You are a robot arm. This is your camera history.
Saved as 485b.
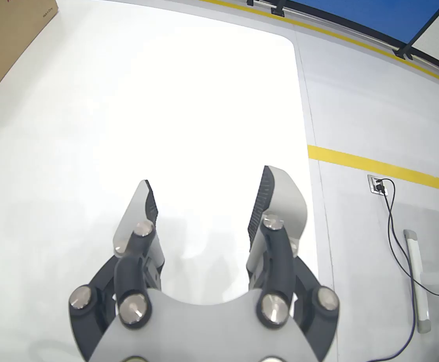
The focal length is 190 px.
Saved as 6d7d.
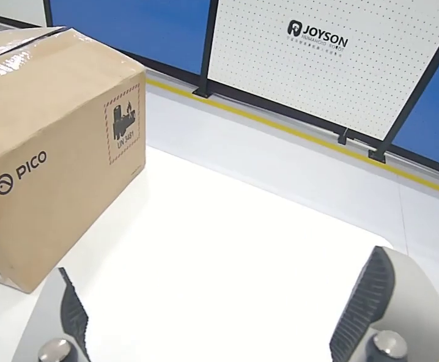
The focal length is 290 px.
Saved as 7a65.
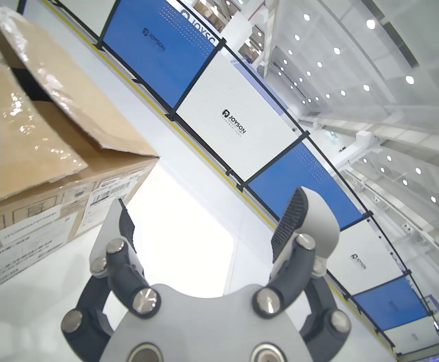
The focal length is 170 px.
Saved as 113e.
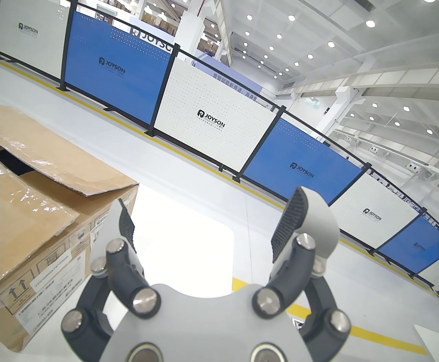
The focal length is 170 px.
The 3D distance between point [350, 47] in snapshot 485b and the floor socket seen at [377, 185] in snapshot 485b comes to 1528 millimeters.
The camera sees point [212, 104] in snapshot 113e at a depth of 2123 millimeters.
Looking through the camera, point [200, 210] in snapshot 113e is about 1615 millimeters away.
